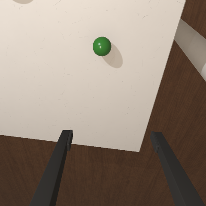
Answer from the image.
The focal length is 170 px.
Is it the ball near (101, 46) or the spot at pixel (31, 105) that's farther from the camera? the spot at pixel (31, 105)
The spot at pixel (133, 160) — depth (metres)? 2.153 m
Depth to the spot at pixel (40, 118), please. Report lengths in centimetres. 58.4 cm
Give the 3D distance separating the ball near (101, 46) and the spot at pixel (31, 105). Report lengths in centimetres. 32.1 cm
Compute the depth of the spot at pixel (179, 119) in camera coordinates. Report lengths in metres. 1.688 m
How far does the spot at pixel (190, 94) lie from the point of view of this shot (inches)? 59.7 in
